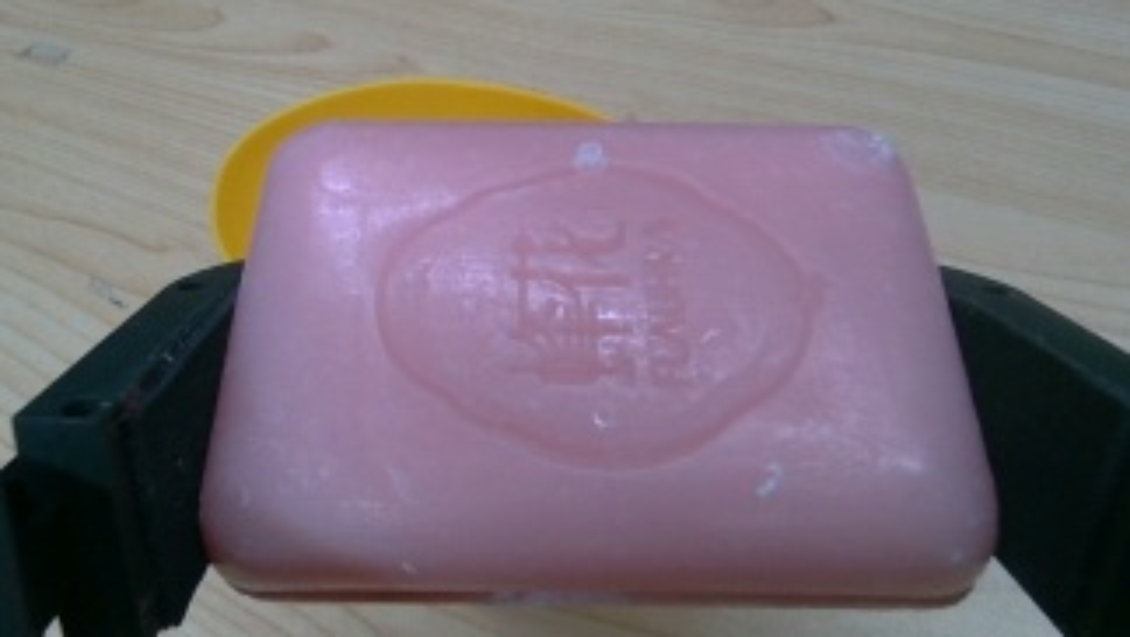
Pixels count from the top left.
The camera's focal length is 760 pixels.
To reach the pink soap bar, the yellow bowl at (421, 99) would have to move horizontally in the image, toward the right.
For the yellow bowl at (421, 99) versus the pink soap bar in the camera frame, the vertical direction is up.
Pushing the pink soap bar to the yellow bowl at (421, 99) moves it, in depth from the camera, farther
